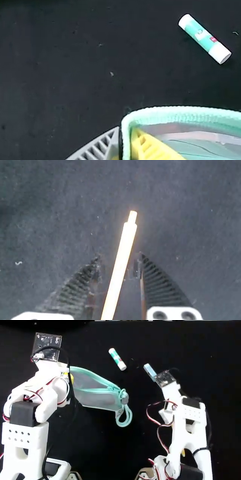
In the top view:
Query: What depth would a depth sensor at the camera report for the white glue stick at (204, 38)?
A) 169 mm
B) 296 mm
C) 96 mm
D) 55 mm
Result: B
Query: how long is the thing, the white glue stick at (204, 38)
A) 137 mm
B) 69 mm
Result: B
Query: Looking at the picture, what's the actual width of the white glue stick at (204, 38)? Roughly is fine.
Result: 16 mm
